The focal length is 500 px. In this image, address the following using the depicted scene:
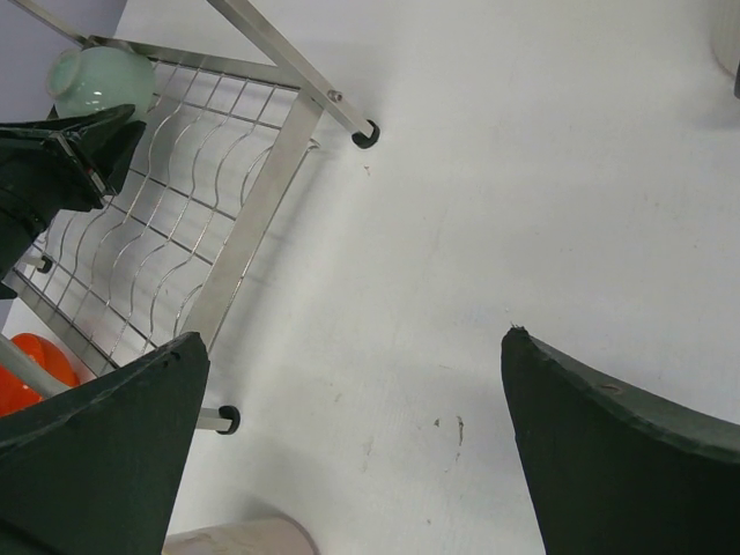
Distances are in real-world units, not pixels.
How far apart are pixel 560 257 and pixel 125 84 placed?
416mm

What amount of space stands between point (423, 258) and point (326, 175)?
0.125 meters

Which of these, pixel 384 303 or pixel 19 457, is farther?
pixel 384 303

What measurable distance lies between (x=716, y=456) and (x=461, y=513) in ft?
0.896

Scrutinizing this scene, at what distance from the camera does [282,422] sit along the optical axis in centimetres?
38.9

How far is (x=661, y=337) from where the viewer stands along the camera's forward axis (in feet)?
0.922

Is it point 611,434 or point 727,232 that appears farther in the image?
point 727,232

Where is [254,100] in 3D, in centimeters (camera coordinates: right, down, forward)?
(-10.5, -16.1, 44.5)

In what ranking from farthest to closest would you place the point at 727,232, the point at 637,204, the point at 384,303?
the point at 384,303, the point at 637,204, the point at 727,232

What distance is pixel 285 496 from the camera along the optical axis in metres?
0.370

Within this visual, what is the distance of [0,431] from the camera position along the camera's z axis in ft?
0.245

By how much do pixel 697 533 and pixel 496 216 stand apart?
0.296 metres

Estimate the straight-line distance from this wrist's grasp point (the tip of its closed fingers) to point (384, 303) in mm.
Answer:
224

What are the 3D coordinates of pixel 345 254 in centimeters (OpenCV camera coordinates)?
(-2.1, -1.9, 40.1)

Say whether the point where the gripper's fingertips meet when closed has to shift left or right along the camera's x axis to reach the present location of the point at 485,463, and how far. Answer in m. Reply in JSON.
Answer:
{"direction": "right", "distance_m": 0.077}

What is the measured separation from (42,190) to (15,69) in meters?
0.382

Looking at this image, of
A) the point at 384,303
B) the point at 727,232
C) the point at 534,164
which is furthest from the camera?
the point at 384,303

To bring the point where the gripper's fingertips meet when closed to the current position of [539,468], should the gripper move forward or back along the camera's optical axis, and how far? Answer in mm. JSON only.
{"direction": "back", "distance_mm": 29}

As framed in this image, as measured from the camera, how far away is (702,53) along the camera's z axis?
31.2 cm

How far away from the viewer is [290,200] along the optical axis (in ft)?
1.452

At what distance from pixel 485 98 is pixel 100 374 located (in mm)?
385

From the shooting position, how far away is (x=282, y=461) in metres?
0.379

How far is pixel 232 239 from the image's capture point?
1.212 ft

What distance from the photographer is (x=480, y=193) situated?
35.9cm

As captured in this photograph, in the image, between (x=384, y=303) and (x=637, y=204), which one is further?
(x=384, y=303)

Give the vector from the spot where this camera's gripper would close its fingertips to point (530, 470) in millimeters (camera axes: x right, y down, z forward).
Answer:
(47, 32, -23)

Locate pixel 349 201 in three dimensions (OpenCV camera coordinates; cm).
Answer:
(-1.8, -6.4, 41.2)
